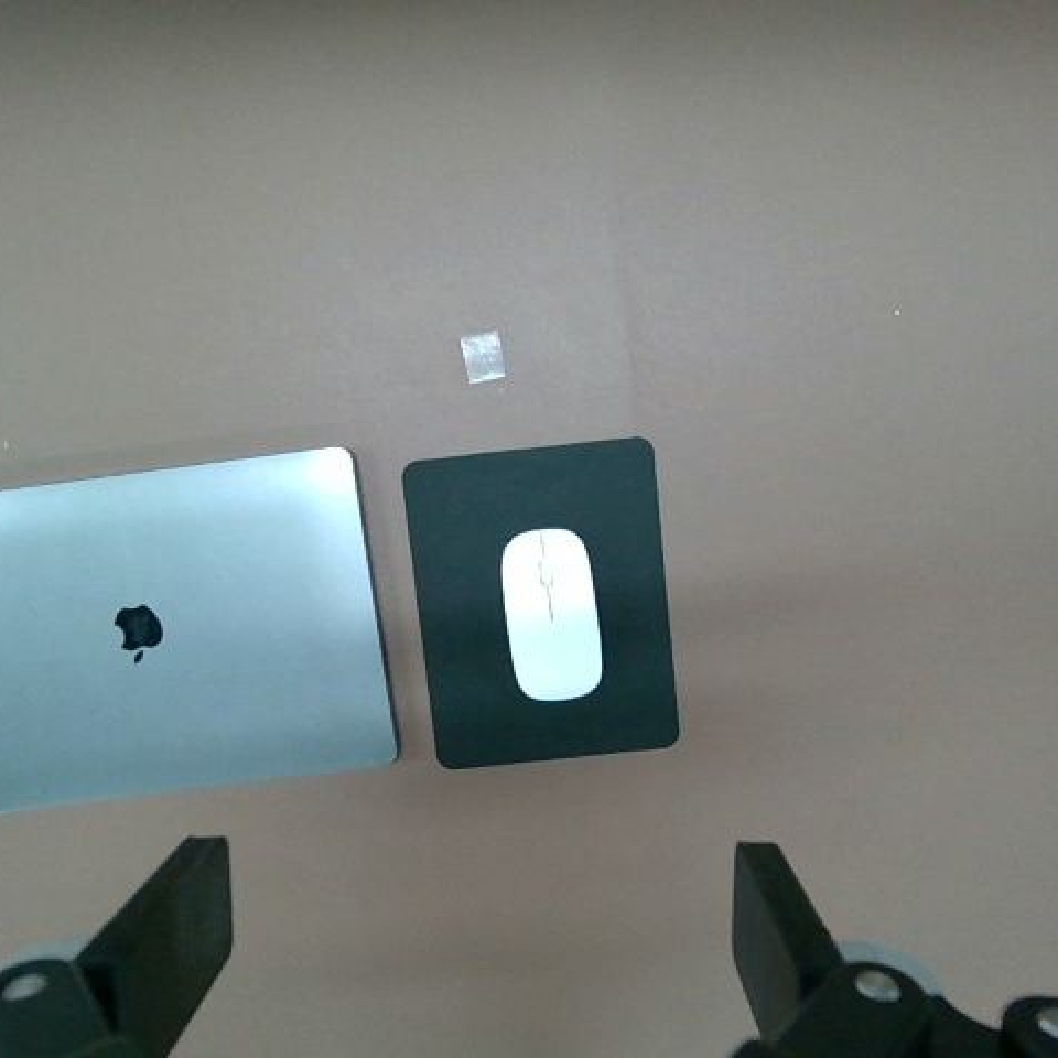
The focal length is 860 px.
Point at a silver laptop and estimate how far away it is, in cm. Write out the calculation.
Position in the image: (162, 629)
Edges: (122, 477), (163, 789)
Span in the image = sqrt((163 - 122)^2 + (789 - 477)^2) = 315 px
Actual span: about 20.8 cm
Distance from the camera = focal length * actual span / span in the image = 860 * 20.8 / 315 = 56.8 cm
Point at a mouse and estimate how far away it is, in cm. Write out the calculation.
Position in the image: (547, 583)
Edges: (541, 530), (562, 699)
Span in the image = sqrt((562 - 541)^2 + (699 - 530)^2) = 170 px
Actual span: about 11.3 cm
Distance from the camera = focal length * actual span / span in the image = 860 * 11.3 / 170 = 57.2 cm
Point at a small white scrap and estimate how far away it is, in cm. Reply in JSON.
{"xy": [483, 364], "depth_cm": 54.1}
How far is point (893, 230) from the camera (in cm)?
53.0
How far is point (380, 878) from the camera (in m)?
0.58
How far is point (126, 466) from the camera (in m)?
0.55
